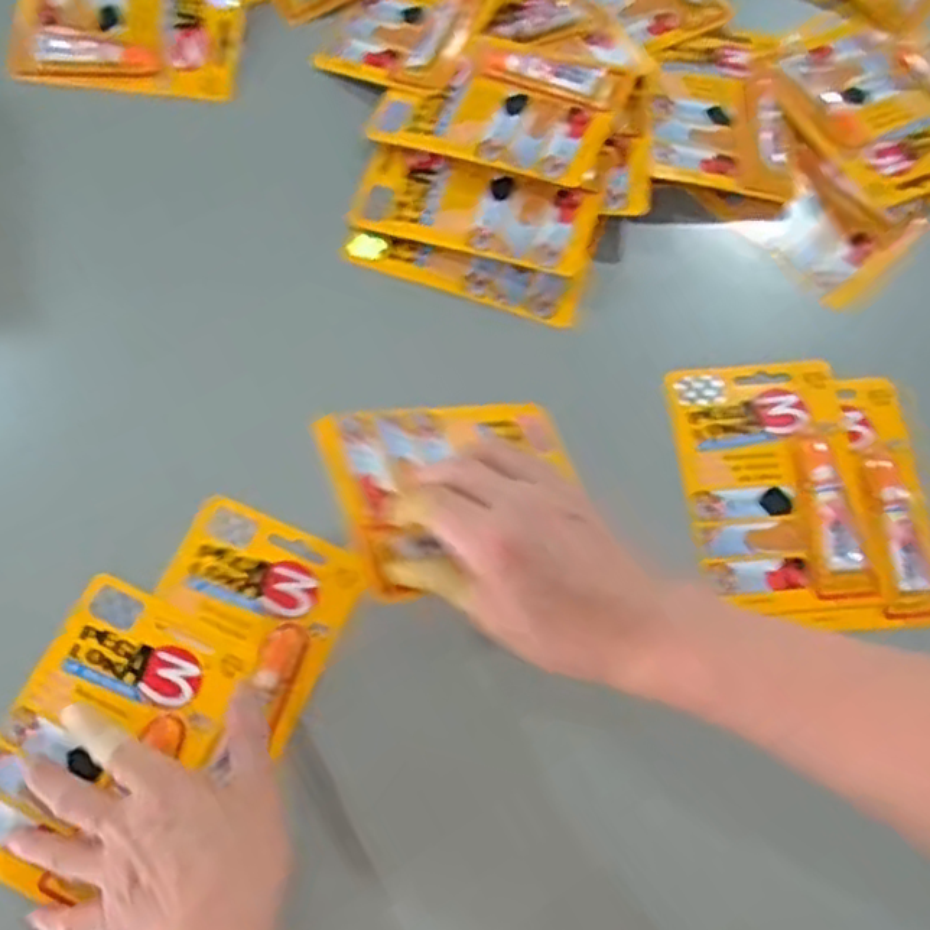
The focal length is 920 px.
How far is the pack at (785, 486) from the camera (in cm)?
58.1
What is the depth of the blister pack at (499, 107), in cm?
64.8
